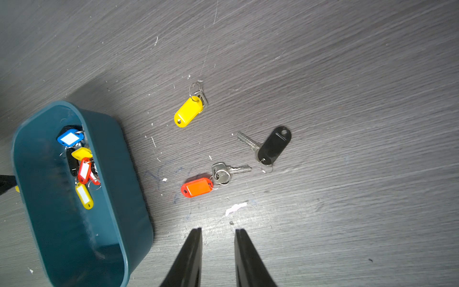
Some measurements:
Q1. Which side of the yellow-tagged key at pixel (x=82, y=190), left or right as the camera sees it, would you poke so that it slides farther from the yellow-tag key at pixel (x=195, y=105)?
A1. right

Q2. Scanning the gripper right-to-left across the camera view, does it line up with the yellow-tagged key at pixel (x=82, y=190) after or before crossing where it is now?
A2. after

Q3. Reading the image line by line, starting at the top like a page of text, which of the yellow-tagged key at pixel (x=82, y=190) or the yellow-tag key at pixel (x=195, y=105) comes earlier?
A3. the yellow-tag key

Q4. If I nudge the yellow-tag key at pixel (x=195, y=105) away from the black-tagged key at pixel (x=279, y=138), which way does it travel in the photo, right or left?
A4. left

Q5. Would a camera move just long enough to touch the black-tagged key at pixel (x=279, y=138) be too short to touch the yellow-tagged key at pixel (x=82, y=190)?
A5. yes

